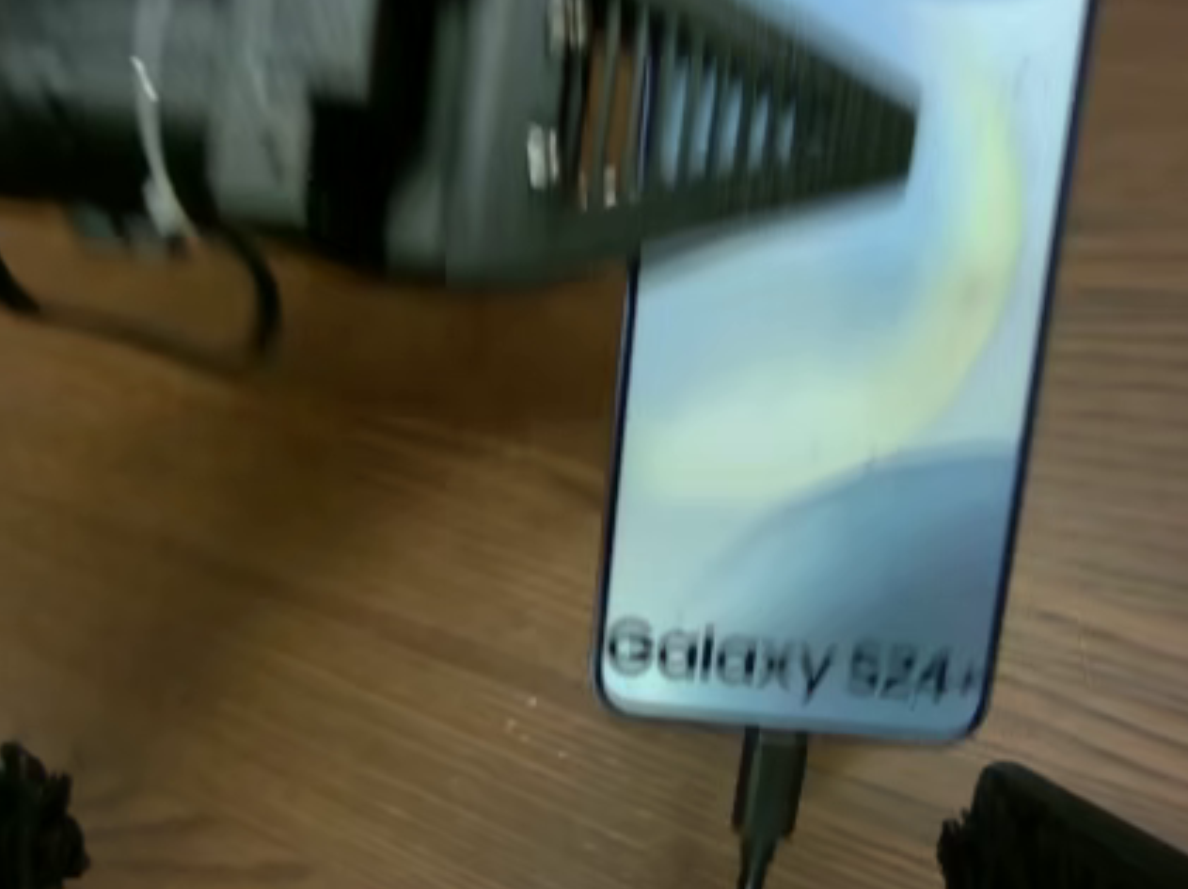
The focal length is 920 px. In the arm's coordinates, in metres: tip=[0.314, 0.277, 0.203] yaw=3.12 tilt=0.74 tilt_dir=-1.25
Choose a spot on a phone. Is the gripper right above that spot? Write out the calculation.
Phone: at (833, 328)
Going straight down, the gripper lands at: (727, 746)
Gap right in the image ≈ 0.036 m
Gap up in the image ≈ 0.072 m
Image right, in the arm's axes = (cos(yaw), sin(yaw)) = (cos(3.12), sin(3.12)) = (-1.000, 0.022)
Image up, in the arm's axes = (-sin(yaw), cos(yaw)) = (-0.022, -1.000)
Move = gap right · image right + gap up · image up = 0.036 · (-1.000, 0.022) + 0.072 · (-0.022, -1.000) = (-0.038, -0.071) m
New position = tip + move = (0.314, 0.277) + (-0.038, -0.071) = (0.276, 0.206) m
Distance to move = √((-0.038)² + (-0.071)²) = 0.081 m
Lined up (within 0.02 m)? 0.081 ≥ 0.02, so no
